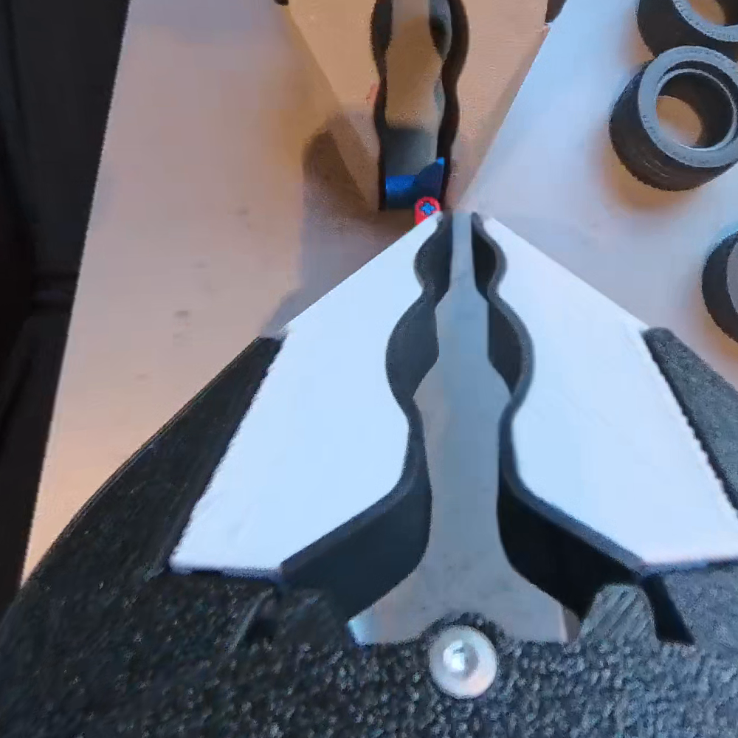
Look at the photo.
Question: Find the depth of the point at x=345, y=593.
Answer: 7.5 cm.

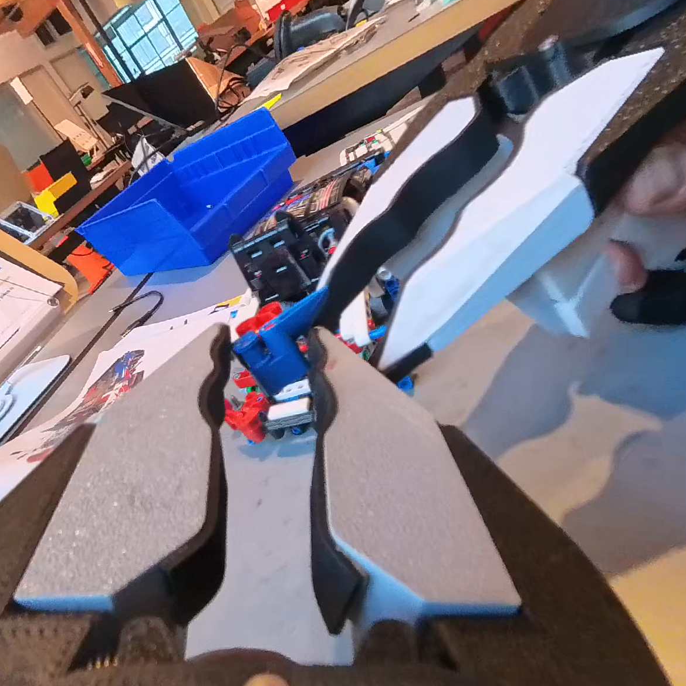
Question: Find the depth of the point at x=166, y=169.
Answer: 80.4 cm.

